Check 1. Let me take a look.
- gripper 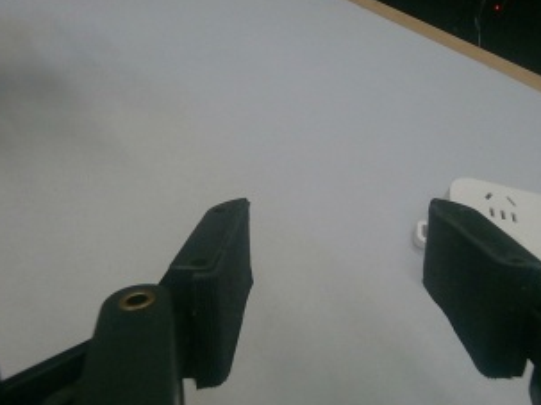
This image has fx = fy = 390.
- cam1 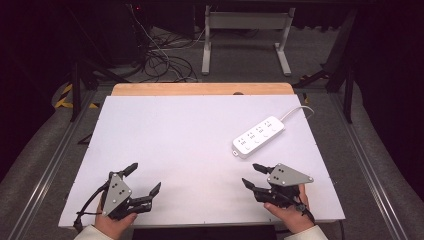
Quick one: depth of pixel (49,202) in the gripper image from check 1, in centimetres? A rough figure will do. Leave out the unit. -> 24
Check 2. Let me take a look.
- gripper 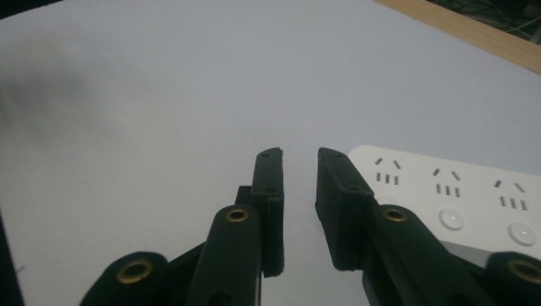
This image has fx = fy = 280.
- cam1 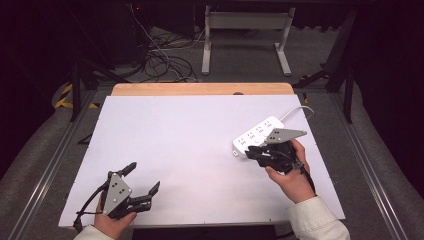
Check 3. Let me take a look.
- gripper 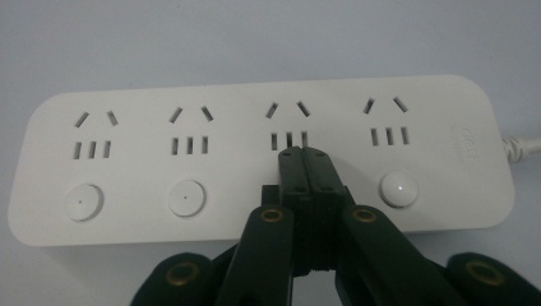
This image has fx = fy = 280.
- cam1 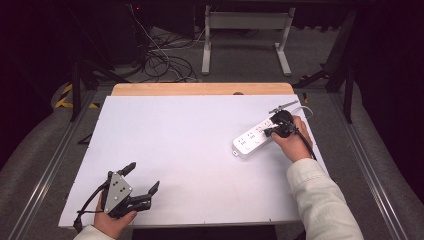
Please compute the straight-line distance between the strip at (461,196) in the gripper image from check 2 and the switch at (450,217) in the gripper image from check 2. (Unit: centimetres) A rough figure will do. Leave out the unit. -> 2
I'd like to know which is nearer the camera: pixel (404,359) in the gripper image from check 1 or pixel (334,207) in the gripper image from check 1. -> pixel (404,359) in the gripper image from check 1
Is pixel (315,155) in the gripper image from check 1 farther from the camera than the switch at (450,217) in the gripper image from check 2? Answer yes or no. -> yes
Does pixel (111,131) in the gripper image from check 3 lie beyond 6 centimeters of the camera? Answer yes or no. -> yes
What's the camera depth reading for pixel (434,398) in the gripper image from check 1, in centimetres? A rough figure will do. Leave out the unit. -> 17
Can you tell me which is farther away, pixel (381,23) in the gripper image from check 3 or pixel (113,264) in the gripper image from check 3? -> pixel (381,23) in the gripper image from check 3
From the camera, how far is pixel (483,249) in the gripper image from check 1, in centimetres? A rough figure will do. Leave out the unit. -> 7
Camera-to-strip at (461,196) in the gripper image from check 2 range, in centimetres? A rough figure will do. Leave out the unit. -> 19
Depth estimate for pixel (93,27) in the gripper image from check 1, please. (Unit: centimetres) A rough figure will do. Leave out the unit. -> 41
